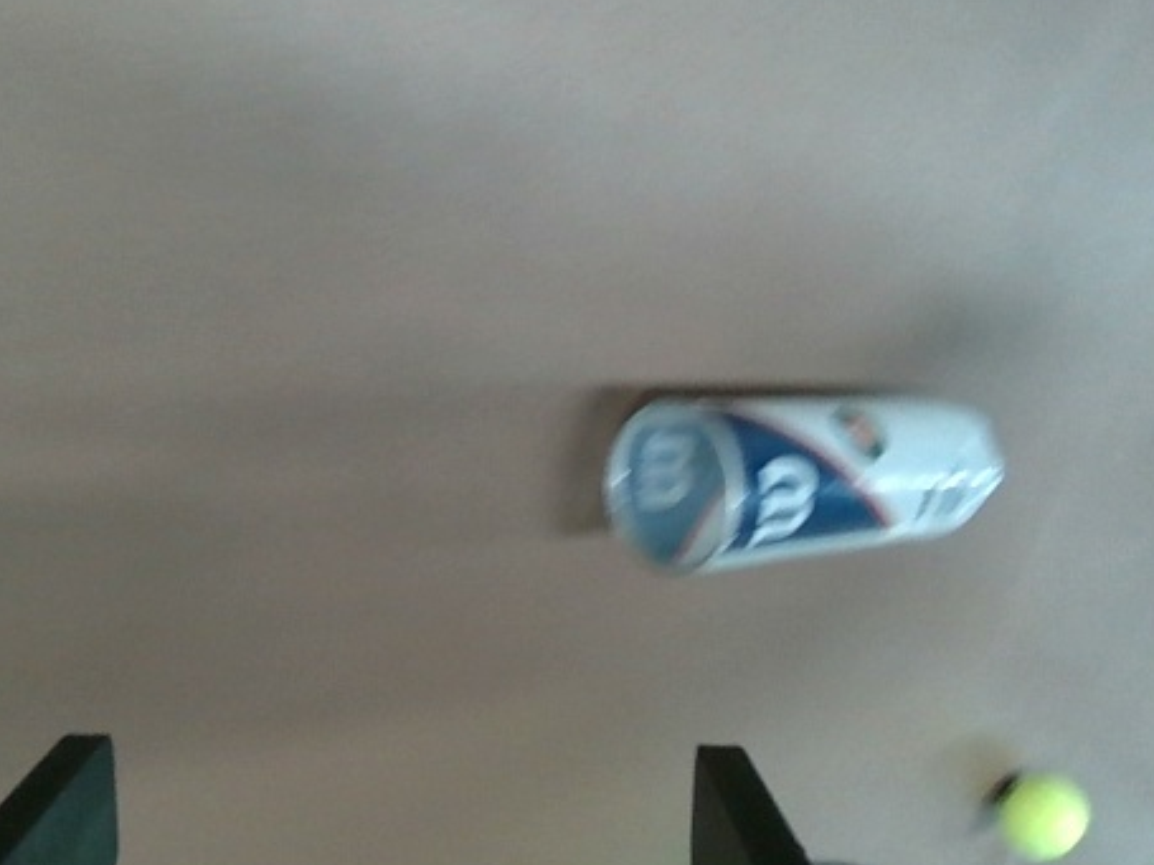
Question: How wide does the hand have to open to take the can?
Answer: Roughly 7.3 centimetres.

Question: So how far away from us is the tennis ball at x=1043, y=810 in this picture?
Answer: Roughly 84.4 centimetres.

